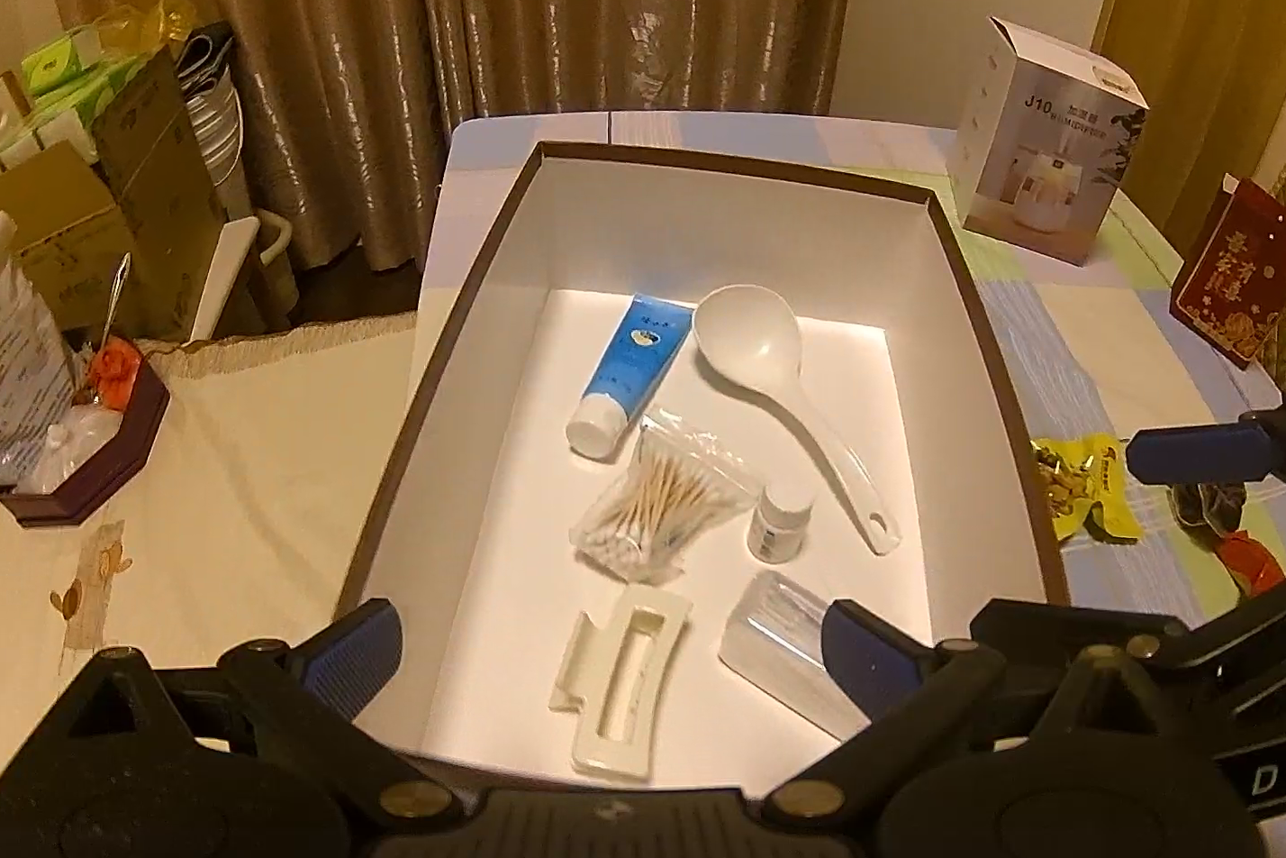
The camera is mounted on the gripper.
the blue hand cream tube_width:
36 mm
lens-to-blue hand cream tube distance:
427 mm
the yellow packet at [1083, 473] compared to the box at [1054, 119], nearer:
the yellow packet
